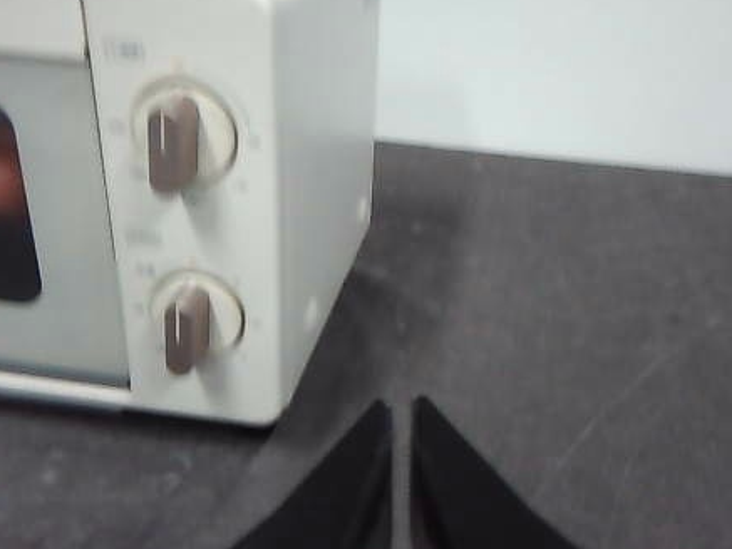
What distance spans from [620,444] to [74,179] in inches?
10.48

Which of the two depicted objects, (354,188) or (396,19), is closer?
(354,188)

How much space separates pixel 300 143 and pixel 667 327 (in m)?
0.28

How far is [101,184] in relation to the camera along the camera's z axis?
28.0 cm

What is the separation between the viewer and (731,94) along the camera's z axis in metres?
0.65

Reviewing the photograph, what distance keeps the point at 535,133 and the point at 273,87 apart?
1.632ft

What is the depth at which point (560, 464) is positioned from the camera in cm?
34.5

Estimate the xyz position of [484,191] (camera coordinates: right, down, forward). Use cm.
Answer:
(10.0, -7.0, 63.0)

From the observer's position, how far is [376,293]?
0.47 meters

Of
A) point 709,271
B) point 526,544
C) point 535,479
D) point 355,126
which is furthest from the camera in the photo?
point 709,271

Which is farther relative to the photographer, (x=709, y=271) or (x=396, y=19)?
(x=396, y=19)

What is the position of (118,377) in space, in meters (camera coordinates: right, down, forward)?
(-0.104, 0.043, 0.324)

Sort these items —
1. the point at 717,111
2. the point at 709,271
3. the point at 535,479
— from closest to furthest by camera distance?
the point at 535,479
the point at 709,271
the point at 717,111

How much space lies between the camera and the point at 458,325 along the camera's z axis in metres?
0.44

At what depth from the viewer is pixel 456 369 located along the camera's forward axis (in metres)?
0.41

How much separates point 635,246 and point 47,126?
1.366 ft

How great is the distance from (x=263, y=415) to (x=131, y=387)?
5.7 centimetres

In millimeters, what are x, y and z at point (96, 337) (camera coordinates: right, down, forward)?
(-110, 25, 316)

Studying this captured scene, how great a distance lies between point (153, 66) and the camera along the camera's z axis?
25.2cm

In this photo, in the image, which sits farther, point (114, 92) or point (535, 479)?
point (535, 479)

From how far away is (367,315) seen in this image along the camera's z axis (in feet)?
1.47

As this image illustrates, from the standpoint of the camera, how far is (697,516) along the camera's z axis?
0.32 m

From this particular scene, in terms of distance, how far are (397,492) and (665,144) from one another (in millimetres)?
497
